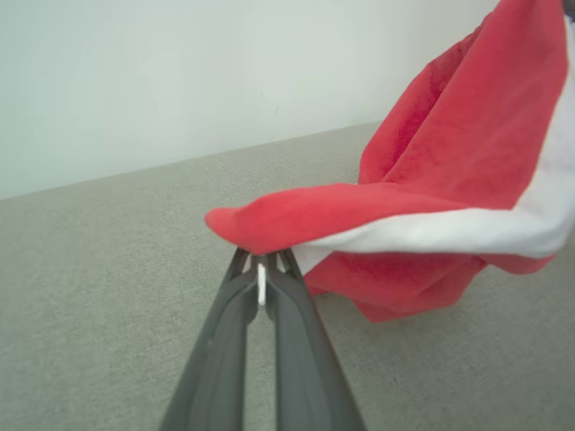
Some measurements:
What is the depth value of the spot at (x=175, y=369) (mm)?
175
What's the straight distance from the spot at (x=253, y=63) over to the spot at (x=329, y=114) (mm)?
206
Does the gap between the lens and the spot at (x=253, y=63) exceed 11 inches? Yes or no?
yes
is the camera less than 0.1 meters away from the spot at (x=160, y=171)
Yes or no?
no
